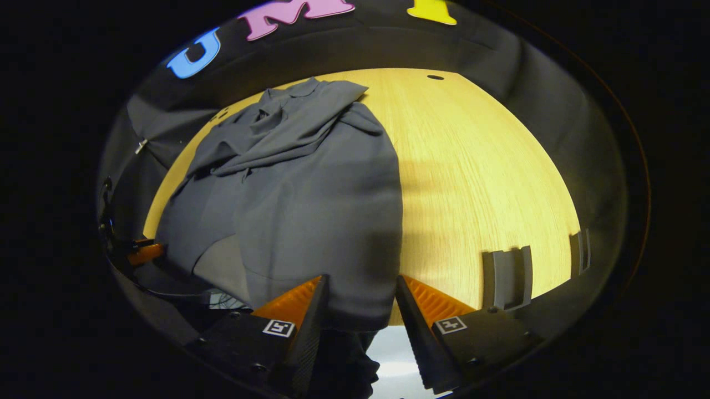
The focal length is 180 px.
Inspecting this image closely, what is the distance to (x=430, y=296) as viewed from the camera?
98 millimetres

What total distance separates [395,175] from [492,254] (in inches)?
5.27

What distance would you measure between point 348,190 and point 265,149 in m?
0.139

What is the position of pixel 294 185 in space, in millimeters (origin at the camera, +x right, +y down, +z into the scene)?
(-73, -25, 198)

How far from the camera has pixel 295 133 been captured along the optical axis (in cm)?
21.7

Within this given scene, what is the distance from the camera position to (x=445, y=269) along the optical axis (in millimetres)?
133

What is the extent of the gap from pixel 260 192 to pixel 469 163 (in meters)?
0.270

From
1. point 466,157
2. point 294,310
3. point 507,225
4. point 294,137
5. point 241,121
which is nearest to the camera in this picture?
point 294,310

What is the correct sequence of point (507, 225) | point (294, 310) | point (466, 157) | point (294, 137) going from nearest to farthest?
point (294, 310)
point (507, 225)
point (466, 157)
point (294, 137)

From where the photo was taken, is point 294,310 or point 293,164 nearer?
point 294,310

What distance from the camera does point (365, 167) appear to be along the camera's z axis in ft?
0.650

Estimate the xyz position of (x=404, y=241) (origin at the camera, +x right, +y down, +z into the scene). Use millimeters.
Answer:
(43, 38, 154)

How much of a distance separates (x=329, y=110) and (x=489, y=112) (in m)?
0.321

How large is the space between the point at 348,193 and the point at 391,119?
0.563 ft

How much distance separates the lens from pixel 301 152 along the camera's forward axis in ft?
0.739

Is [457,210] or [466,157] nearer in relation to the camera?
[457,210]

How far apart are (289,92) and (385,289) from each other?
58.1cm

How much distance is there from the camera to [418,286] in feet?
0.372

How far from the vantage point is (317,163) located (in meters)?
0.215

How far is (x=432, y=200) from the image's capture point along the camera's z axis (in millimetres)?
169

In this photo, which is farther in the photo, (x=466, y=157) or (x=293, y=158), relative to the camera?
(x=293, y=158)

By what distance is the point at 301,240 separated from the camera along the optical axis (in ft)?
0.527

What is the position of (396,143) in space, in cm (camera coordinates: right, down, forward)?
(5.4, -9.1, 22.1)
